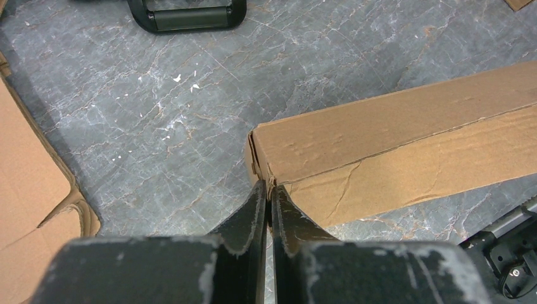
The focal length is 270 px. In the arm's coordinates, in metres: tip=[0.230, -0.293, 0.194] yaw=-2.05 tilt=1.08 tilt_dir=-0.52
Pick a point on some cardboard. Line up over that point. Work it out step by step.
Cardboard: pixel (377, 154)
Spot straight below the gripper: (259, 197)
Offset right in the picture ≈ 0.056 m
Offset up in the picture ≈ 0.016 m
Picture right, in the arm's axes = (cos(yaw), sin(yaw)) = (cos(-2.05), sin(-2.05)) = (-0.461, -0.887)
Picture up, in the arm's axes = (-sin(yaw), cos(yaw)) = (0.887, -0.461)
Move = offset right × picture right + offset up × picture up = 0.056 × (-0.461, -0.887) + 0.016 × (0.887, -0.461) = (-0.012, -0.057) m
Target = tip + move = (0.230, -0.293) + (-0.012, -0.057) = (0.218, -0.350) m
Length of the move = √((-0.012)² + (-0.057)²) = 0.058 m
Lined up to begin with (within 0.02 m)? 0.058 ≥ 0.02, so no
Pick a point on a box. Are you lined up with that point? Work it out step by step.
Box: pixel (47, 215)
Spot straight below the gripper: (259, 197)
Offset right in the picture ≈ -0.228 m
Offset up in the picture ≈ -0.019 m
Picture right, in the arm's axes = (cos(yaw), sin(yaw)) = (cos(-2.05), sin(-2.05)) = (-0.461, -0.887)
Picture up, in the arm's axes = (-sin(yaw), cos(yaw)) = (0.887, -0.461)
Move = offset right × picture right + offset up × picture up = -0.228 × (-0.461, -0.887) + (-0.019) × (0.887, -0.461) = (0.088, 0.211) m
Target = tip + move = (0.230, -0.293) + (0.088, 0.211) = (0.318, -0.082) m
Length of the move = √(0.088² + 0.211²) = 0.229 m
Lined up (within 0.02 m)? 0.229 ≥ 0.02, so no
